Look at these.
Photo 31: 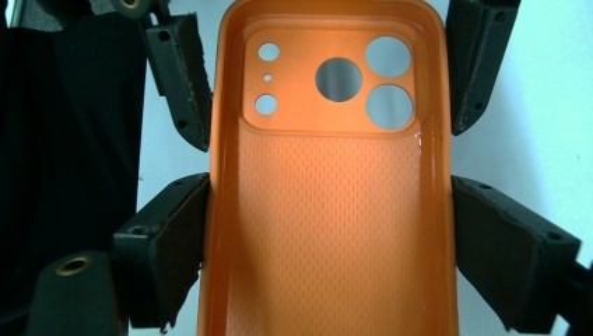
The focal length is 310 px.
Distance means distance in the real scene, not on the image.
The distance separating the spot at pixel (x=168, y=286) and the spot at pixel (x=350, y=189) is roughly 2 inches.
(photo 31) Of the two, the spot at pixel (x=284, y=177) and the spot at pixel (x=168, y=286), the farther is the spot at pixel (x=284, y=177).
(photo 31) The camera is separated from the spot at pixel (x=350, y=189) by 4 inches.
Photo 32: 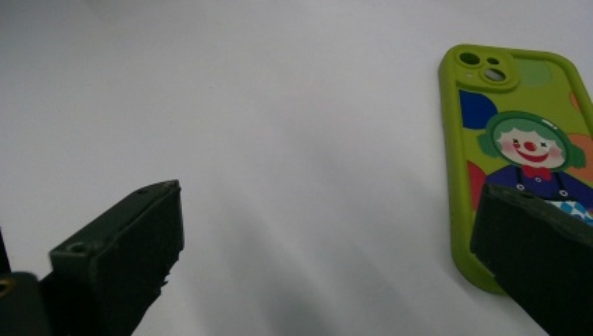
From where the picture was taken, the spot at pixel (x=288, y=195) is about 6 inches away.
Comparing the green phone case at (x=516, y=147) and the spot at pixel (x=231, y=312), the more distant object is the green phone case at (x=516, y=147).
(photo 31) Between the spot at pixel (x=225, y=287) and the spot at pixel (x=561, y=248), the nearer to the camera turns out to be the spot at pixel (x=561, y=248).
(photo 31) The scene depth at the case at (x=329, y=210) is 4 inches.
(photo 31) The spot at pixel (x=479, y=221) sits 3 inches from the camera.
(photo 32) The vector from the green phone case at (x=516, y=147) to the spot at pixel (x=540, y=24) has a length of 5 inches.
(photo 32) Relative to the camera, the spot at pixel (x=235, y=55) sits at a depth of 9 inches.
